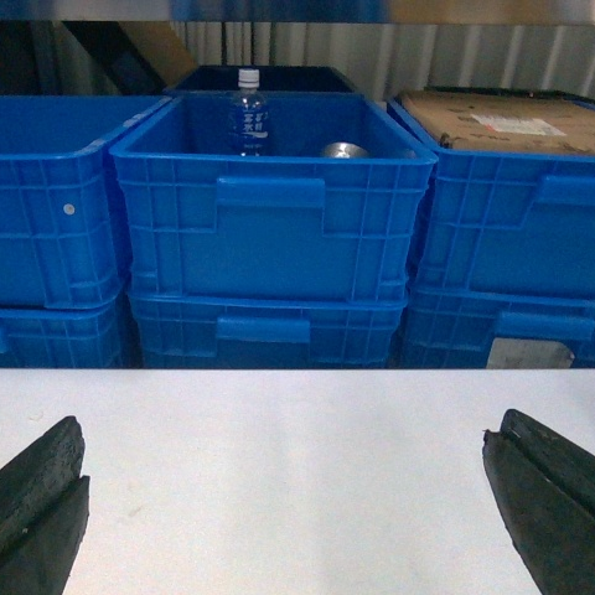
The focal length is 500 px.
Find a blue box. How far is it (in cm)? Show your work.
Position in the image: (293, 223)
Edges: (125, 198), (419, 198)
Size in pixels = 419 - 125 = 294 px
Real size: about 28.7 cm
Depth = focal length * real size / size in pixels = 500 * 28.7 / 294 = 48.8 cm
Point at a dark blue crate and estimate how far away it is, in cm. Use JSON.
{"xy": [518, 223], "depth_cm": 52.3}
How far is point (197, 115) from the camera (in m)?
0.825
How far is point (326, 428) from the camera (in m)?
0.456
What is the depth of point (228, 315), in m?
0.553
